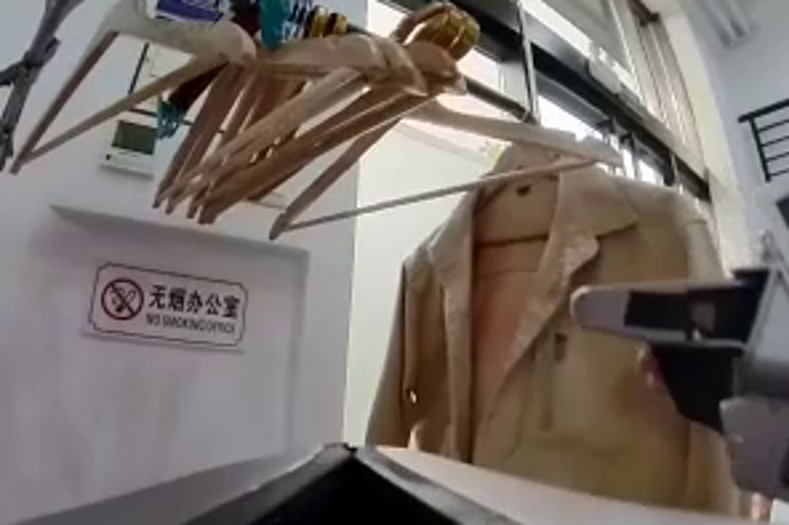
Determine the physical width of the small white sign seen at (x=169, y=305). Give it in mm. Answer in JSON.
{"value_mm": 117}
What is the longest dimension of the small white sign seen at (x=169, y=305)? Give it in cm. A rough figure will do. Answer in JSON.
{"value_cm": 26}
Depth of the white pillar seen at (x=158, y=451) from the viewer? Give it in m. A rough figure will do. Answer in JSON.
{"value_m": 0.57}
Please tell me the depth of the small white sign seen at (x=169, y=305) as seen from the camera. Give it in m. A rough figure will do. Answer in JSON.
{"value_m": 0.62}
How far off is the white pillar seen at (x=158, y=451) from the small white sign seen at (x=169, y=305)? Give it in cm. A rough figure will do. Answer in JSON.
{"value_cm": 24}
